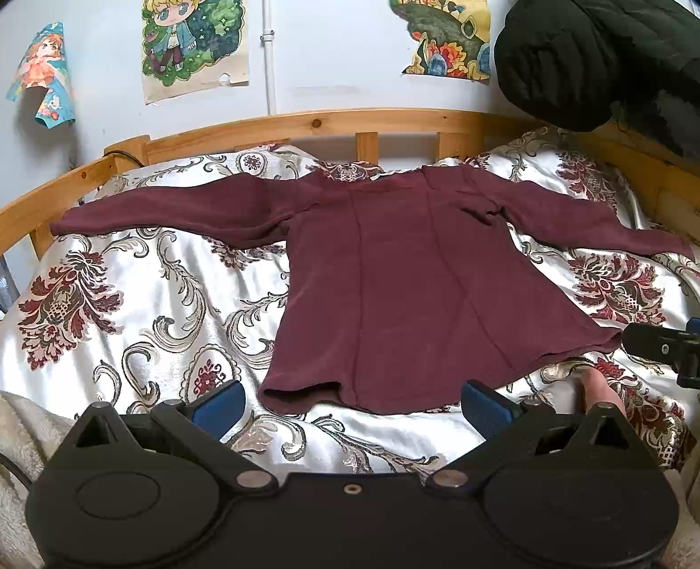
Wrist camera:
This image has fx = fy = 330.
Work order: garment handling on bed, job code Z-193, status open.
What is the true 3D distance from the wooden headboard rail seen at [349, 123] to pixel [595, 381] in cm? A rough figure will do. Approximately 63 cm
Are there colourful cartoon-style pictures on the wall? Yes, there are
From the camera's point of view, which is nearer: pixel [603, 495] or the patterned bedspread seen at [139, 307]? Pixel [603, 495]
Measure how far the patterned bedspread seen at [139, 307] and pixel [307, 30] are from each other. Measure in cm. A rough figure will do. Approximately 66 cm
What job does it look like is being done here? Probably folding a garment
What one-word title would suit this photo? Laundry
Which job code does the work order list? The work order lists job code Z-193.
